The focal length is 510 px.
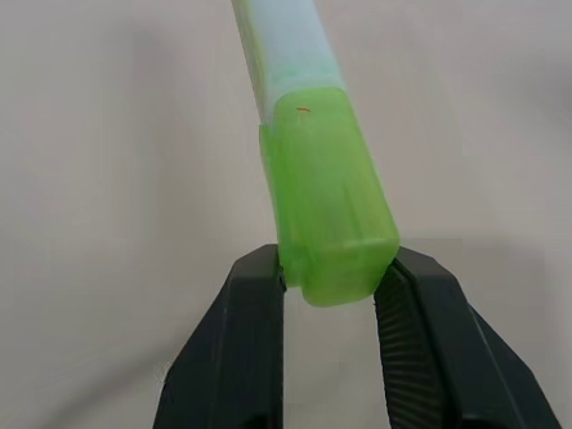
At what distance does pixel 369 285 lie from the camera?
8.8 centimetres

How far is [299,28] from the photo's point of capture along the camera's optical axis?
10.9cm

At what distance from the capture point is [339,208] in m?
0.084

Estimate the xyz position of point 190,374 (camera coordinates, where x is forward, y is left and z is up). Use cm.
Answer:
(6.5, 1.2, -2.1)

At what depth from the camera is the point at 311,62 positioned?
0.339 feet

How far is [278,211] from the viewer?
89mm

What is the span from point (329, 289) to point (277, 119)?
0.110 feet

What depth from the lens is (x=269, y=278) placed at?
77 mm

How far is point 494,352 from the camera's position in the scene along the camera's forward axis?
2.61 inches

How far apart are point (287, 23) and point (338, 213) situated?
0.050 meters

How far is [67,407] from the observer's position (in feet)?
0.373

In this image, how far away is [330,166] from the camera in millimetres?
88

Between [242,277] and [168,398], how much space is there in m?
0.021

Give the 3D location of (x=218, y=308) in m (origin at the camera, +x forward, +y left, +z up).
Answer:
(0.073, 0.010, -0.013)

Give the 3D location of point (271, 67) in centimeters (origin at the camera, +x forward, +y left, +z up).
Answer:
(10.3, 0.3, 3.0)

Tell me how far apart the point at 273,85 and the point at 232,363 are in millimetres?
58
